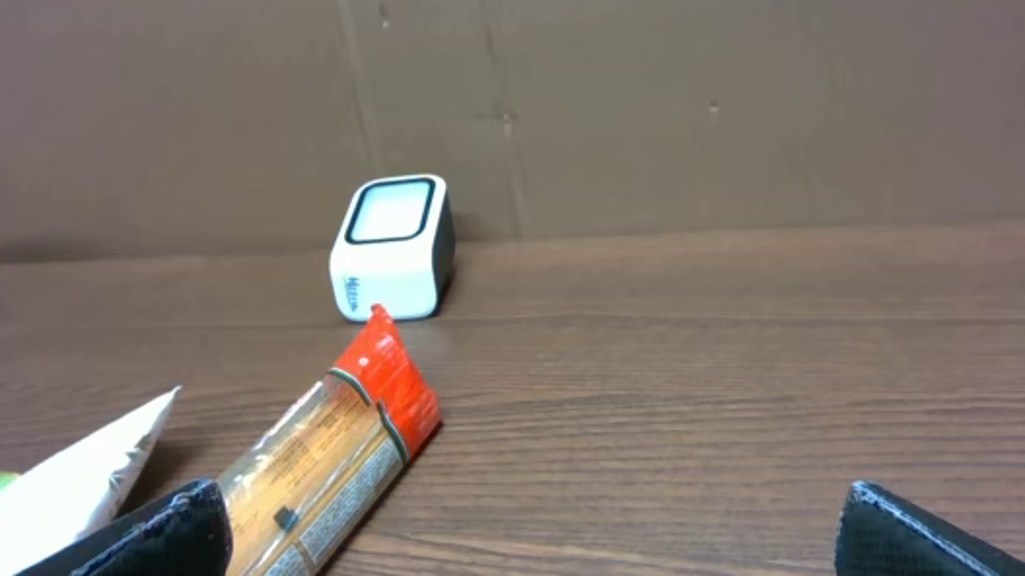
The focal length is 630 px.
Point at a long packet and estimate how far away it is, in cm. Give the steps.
Position in the image: (321, 466)
Edge pixels: (260, 440), (357, 521)
Span in pixels = √((357 − 260)² + (521 − 440)²) = 126 px
True span ≈ 6.3 cm
Distance = focal length × true span ÷ span in pixels = 630 × 6.3 ÷ 126 = 31.5 cm
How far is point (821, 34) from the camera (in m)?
0.522
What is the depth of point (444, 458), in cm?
37.7
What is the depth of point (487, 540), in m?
0.318
